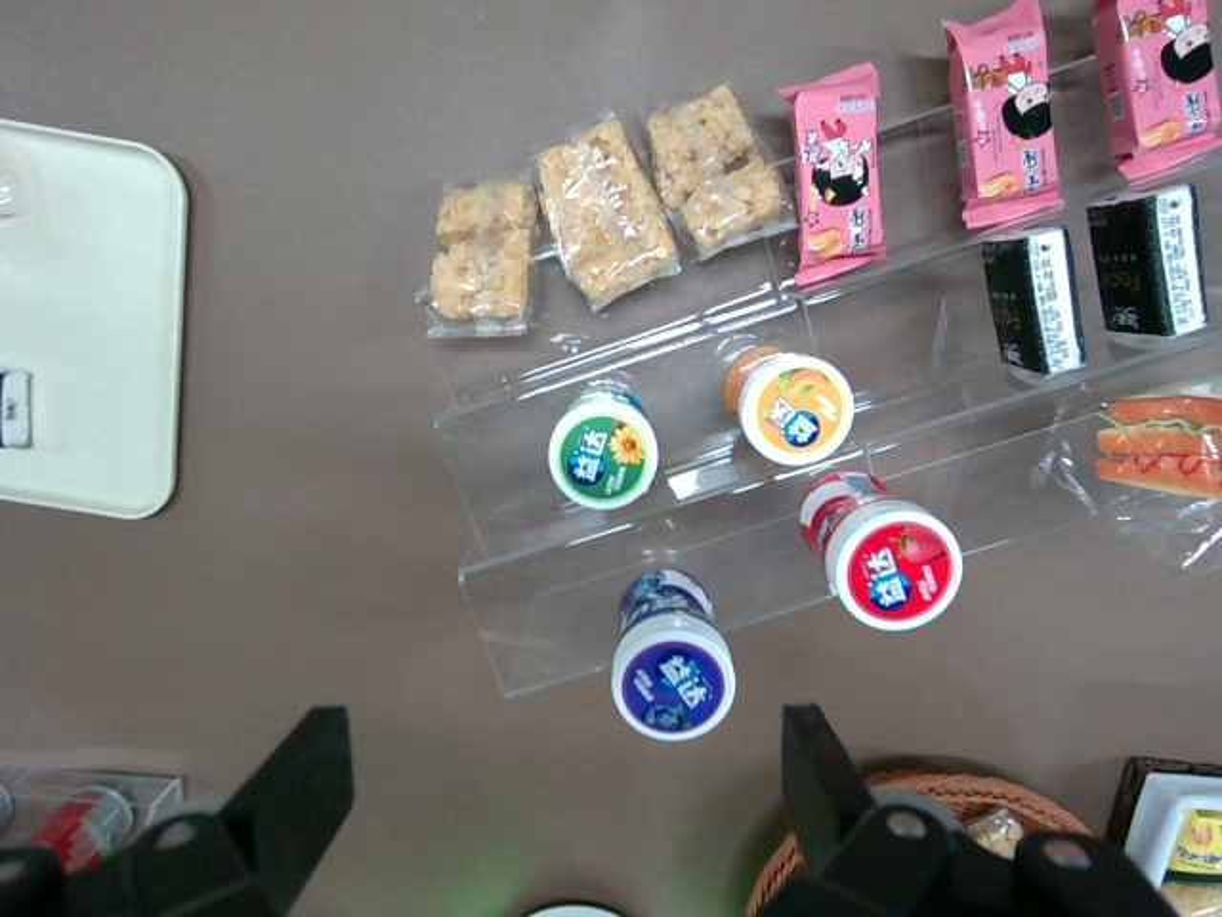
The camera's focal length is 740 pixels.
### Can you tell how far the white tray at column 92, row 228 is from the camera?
51.1 centimetres.

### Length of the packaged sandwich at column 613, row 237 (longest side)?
10.7 centimetres.

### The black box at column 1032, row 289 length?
7.4 centimetres.

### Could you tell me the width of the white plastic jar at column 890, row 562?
5.0 centimetres.

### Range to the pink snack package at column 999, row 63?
42.1 centimetres.

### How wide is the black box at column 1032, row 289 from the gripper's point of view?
4.4 centimetres.

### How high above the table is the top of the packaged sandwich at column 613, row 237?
5.7 centimetres.

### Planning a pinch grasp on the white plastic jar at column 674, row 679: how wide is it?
5.0 centimetres.

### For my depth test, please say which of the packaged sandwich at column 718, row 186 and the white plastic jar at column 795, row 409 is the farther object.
The packaged sandwich.

